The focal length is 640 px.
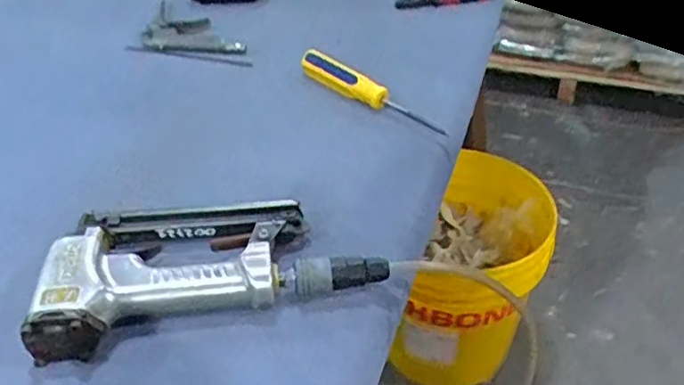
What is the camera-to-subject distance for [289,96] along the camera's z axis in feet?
2.30

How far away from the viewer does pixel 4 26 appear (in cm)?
85.5

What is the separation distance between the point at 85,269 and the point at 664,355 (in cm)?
119.4

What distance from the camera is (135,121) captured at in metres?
0.64

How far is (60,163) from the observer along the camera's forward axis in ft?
1.92

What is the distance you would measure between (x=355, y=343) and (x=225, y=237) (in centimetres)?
13.9

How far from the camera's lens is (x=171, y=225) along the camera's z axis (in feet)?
1.72

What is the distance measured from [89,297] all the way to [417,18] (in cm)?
60.2

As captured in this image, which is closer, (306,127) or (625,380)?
(306,127)

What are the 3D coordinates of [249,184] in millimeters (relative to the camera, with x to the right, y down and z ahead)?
(-84, -8, 583)

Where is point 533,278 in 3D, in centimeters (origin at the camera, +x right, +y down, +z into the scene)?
(32.6, 14.6, 108.5)

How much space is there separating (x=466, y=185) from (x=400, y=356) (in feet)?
1.16

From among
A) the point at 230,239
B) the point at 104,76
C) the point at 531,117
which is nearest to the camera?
the point at 230,239

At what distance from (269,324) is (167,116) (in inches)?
11.04

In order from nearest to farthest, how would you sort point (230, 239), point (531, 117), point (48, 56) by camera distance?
1. point (230, 239)
2. point (48, 56)
3. point (531, 117)

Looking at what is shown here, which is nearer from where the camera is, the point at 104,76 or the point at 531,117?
the point at 104,76

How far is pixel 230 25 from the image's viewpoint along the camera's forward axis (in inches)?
33.78

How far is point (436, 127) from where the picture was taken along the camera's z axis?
0.65 m

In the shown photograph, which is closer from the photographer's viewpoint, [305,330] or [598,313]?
[305,330]

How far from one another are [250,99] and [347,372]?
0.34 meters

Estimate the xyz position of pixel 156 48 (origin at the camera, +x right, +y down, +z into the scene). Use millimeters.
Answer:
(-228, -177, 784)

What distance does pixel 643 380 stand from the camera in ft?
4.08

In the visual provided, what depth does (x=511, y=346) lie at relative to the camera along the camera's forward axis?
3.731 feet
